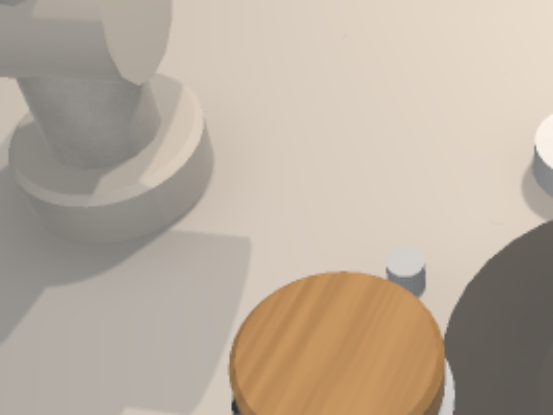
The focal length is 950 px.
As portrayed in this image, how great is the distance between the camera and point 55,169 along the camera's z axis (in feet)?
1.557

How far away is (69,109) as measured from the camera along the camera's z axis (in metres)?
0.443

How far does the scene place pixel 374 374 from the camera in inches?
9.21

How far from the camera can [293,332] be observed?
0.808 ft

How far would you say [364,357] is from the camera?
238 mm

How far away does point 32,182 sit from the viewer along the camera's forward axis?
471 millimetres

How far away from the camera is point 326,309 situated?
250 mm

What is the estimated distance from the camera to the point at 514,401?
38.0 centimetres
